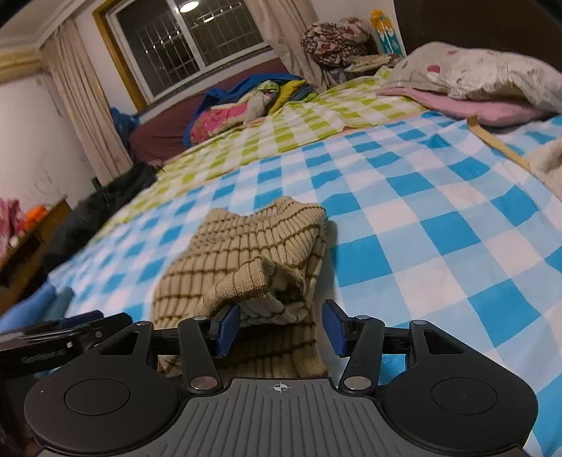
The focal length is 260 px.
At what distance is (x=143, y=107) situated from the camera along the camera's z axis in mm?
2107

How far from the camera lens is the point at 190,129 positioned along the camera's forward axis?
6.290 feet

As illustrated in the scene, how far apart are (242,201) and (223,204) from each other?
0.154 feet

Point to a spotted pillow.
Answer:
(485, 70)

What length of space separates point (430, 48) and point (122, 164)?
253.5 centimetres

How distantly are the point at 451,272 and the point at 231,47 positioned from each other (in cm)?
258.9

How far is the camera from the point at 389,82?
2.453 feet

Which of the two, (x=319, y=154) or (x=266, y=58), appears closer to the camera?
(x=319, y=154)

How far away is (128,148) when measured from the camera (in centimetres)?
215.0

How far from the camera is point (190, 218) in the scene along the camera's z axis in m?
0.542

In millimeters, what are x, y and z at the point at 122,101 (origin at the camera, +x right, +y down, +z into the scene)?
(-1591, -1404, 1966)

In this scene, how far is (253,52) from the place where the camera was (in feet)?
6.106

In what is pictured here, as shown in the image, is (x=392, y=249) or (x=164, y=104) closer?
(x=392, y=249)

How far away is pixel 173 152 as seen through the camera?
2.132m

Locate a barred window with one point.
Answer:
[190, 39]

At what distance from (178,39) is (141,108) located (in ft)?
2.594

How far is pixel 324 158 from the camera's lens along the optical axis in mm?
543

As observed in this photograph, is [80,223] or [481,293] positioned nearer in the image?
[481,293]

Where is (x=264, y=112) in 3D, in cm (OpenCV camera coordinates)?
(-12.1, -89.5, 165.2)
